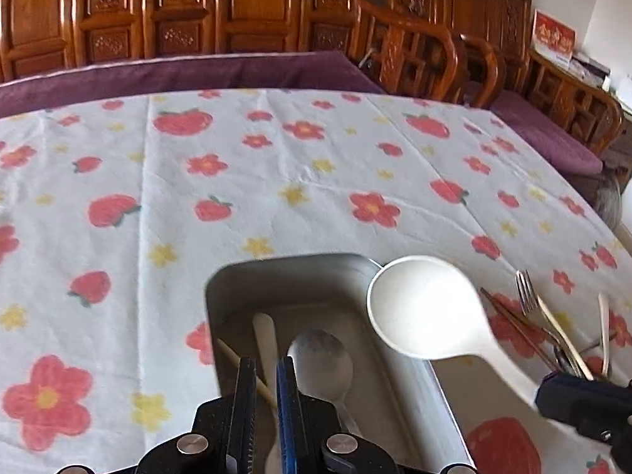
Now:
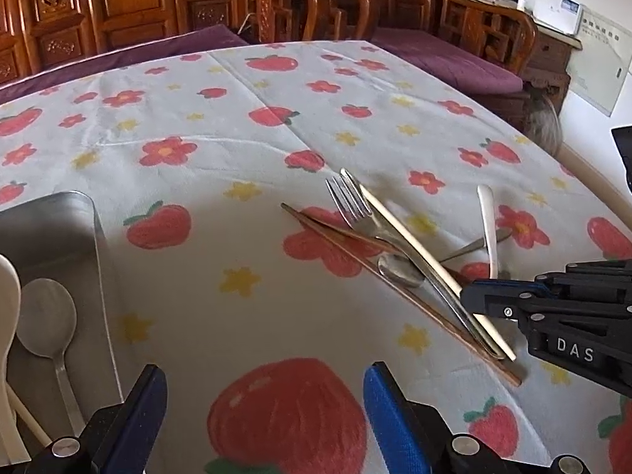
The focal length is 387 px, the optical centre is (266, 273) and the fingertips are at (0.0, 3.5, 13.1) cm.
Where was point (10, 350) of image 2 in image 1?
[278, 390]
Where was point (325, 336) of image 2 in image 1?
[518, 401]
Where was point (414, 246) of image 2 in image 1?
[565, 340]
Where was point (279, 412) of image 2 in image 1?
[497, 456]
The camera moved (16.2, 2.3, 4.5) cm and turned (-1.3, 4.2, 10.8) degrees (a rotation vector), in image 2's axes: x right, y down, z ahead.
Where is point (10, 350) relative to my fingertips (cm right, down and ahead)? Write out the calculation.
Match in image 1: (278, 390)
Lens distortion: too large to triangulate
Depth: about 19.8 cm
Right of the camera: about -15.9 cm
Down from the camera: about 4.8 cm
From the fingertips = (right, down, depth) - fingertips = (-15.9, 4.8, 19.8) - (0.0, 3.5, 13.1) = (-15.9, 1.3, 6.7) cm
Is that point where the fingertips would close? no
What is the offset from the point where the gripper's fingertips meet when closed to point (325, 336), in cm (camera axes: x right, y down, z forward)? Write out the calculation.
Match in image 1: (518, 401)
Lens distortion: too large to triangulate
Depth: about 21.6 cm
Right of the camera = (x - centre x) * depth / focal length = (325 - 266) * 21.6 / 387 = 3.3 cm
Down from the camera = (y - centre y) * depth / focal length = (336 - 273) * 21.6 / 387 = 3.5 cm
From the fingertips = (right, down, depth) - fingertips = (3.3, 3.5, 21.6) - (0.0, 3.5, 13.1) = (3.3, 0.0, 8.5) cm
Is that point where the fingertips would close? no
